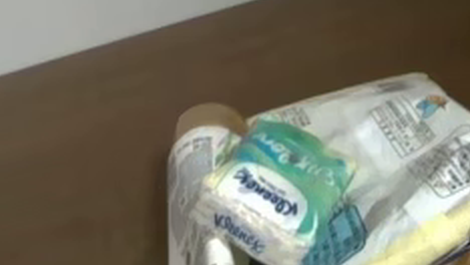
What would you say the width of the packet at <270, 193> is in millimetres?
roughly 46 millimeters
